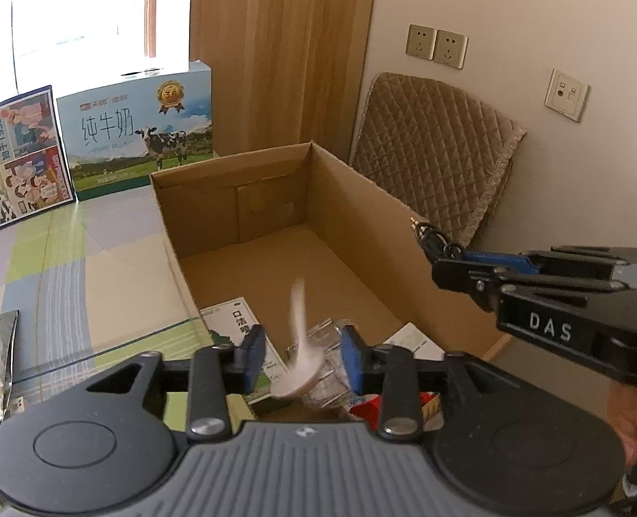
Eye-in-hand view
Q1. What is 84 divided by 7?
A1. It is 12.

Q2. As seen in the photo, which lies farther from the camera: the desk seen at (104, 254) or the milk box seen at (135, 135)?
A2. The milk box.

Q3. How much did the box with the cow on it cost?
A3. The photo doesn't show what the box with the cow on it cost.

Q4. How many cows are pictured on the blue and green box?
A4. There is one cow pictured on the blue and green box.

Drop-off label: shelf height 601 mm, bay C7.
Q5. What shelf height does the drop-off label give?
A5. The label gives a shelf height of 601 mm.

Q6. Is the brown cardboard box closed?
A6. No, the brown cardboard box is open at the top.

